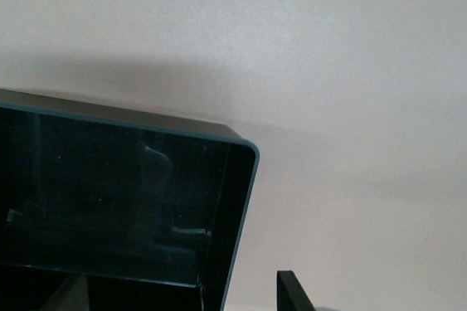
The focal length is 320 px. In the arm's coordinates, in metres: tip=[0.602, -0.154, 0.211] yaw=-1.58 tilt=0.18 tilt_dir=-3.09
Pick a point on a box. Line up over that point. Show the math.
Box: pixel (101, 224)
Where the gripper would land: (190, 154)
Error right in the picture ~ -0.112 m
Error up in the picture ~ -0.089 m
Picture right, in the arm's axes = (cos(yaw), sin(yaw)) = (cos(-1.58), sin(-1.58)) = (-0.009, -1.000)
Picture up, in the arm's axes = (-sin(yaw), cos(yaw)) = (1.000, -0.009)
Move = error right * picture right + error up * picture up = -0.112 * (-0.009, -1.000) + (-0.089) * (1.000, -0.009) = (-0.088, 0.113) m
New position = tip + move = (0.602, -0.154) + (-0.088, 0.113) = (0.514, -0.041) m
Length of the move = sqrt((-0.088)**2 + 0.113**2) = 0.143 m
Already lined up (within 0.02 m)? 0.143 >= 0.02, so no
